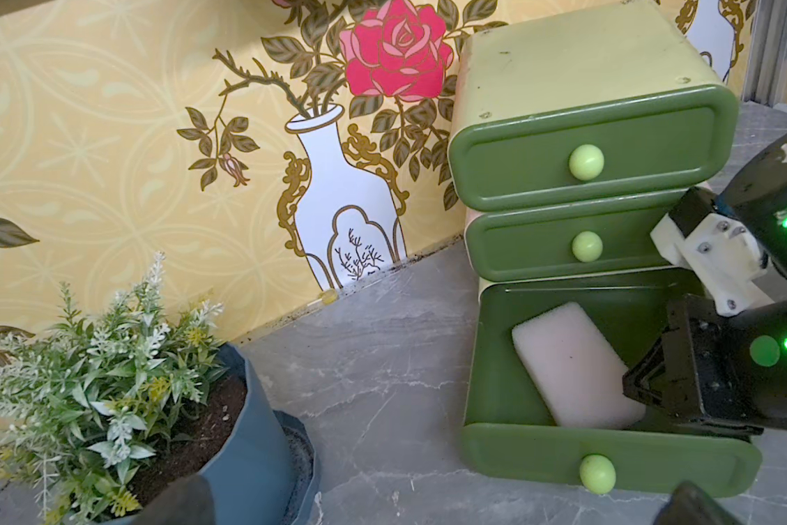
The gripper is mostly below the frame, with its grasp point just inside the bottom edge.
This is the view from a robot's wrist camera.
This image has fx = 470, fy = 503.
- Give me the side offset to the green drawer @ column 517, row 244, measured from the fingertips. Report lengths in millimeters. Reply in plain English.
- 70 millimetres right or so.
- Please say whether the potted plant @ column 132, row 404 lies to the right of the robot's hand. (yes/no)
- No
- Along the gripper's pointing direction, would the potted plant @ column 132, row 404 lie beyond a 70 millimetres advance? (yes/no)
- Yes
- How far left or right should I steer the arm to line up with the round light green knob @ column 587, row 157 (millimeters)? Reply in plain English.
- For the round light green knob @ column 587, row 157: 105 millimetres right.
